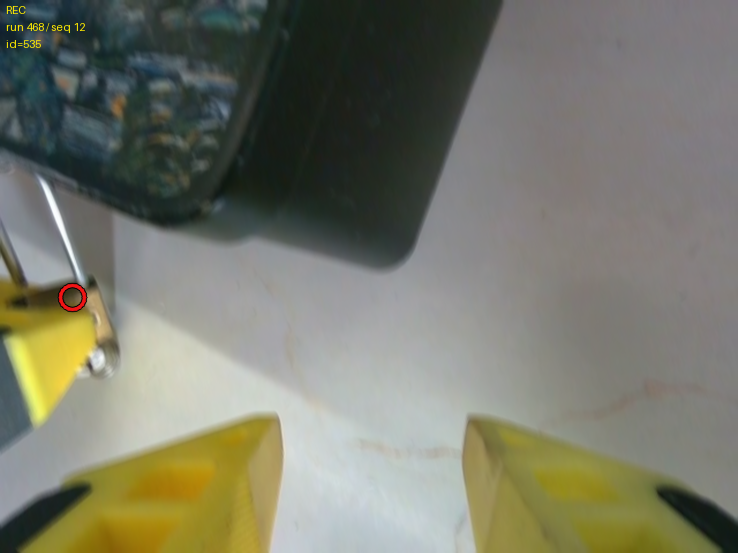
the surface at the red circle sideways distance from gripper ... left 12.0 centimetres
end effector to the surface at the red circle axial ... 8.7 centimetres
